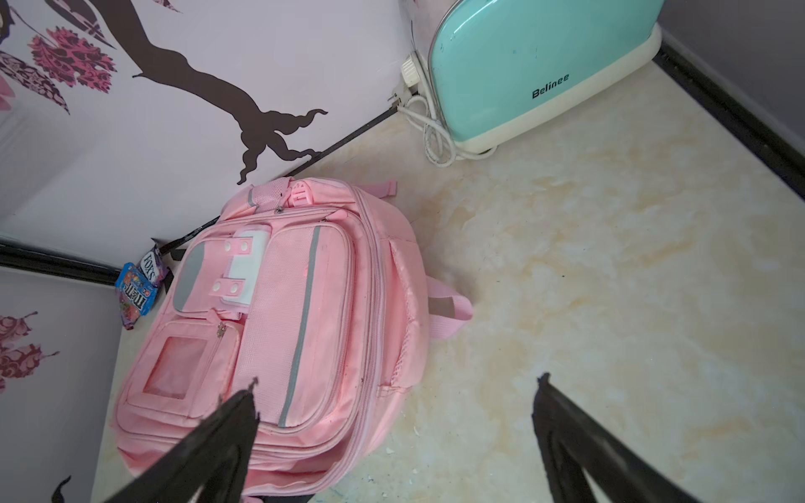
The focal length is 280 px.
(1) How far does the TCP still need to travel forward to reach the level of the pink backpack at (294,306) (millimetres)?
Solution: 219 millimetres
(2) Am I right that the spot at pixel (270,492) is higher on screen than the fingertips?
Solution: no
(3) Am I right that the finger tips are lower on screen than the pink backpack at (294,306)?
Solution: yes
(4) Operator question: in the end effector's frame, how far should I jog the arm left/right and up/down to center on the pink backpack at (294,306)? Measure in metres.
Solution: 0.130 metres to the left, 0.134 metres down
